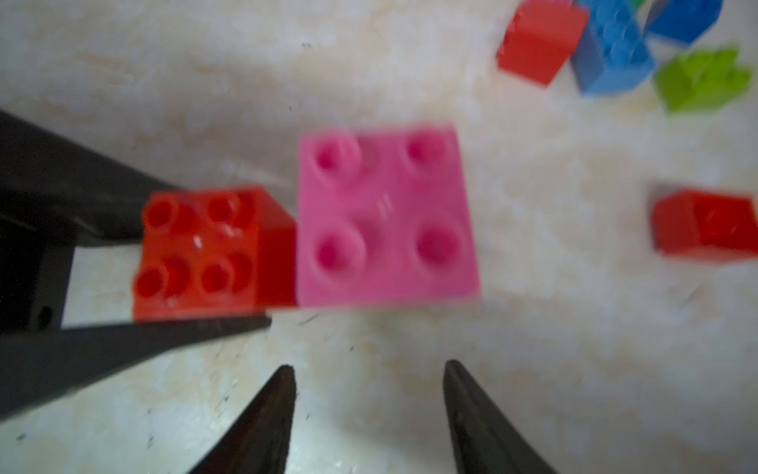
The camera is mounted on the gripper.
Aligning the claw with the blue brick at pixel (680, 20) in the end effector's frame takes 21.9 cm right and 12.6 cm up.
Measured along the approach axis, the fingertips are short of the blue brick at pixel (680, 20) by 16.8 cm.
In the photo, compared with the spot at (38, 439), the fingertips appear higher.
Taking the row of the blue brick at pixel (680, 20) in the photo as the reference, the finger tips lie below it.
